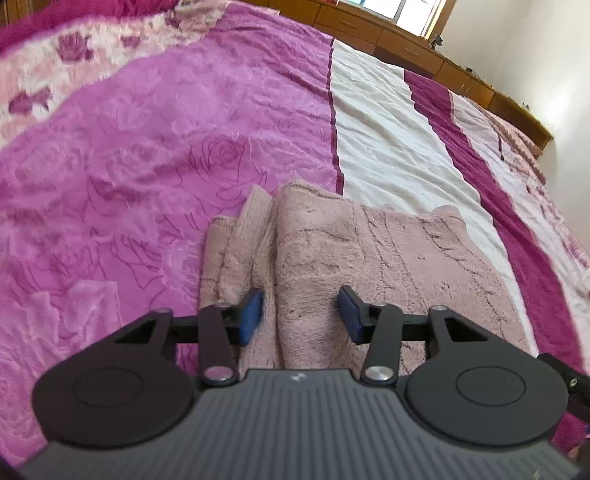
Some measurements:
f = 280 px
Determine whether the point at column 199, row 295 is positioned at a distance of less than 33 cm from the camera.
yes

Give me the depth of the point at column 82, row 285.
13.3 cm

how much further back is the point at column 279, row 117 compared to the point at column 320, row 249
22.8 cm

Please give distance of the point at column 279, row 117 from the point at column 424, row 220.
26.6 cm

Which sits further from the lens, the point at column 424, row 220 or the point at column 172, row 252?
the point at column 424, row 220

